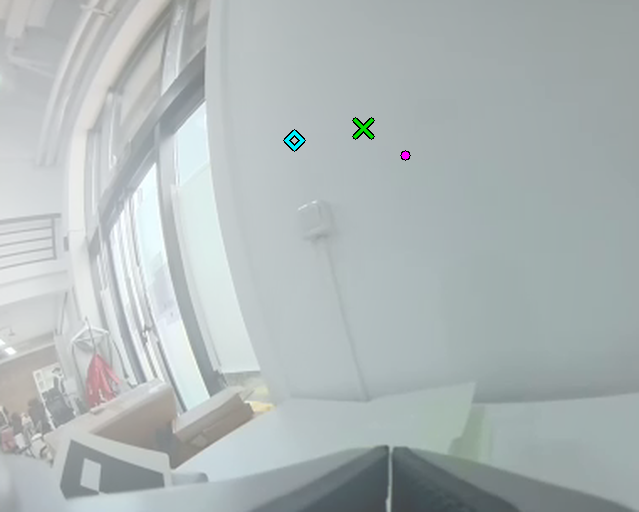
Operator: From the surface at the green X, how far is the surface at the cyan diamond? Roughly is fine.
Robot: They're about 0.21 meters apart.
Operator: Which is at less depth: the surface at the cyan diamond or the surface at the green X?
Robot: The closer one is the surface at the green X.
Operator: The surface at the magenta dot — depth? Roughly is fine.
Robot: 0.56 meters, roughly.
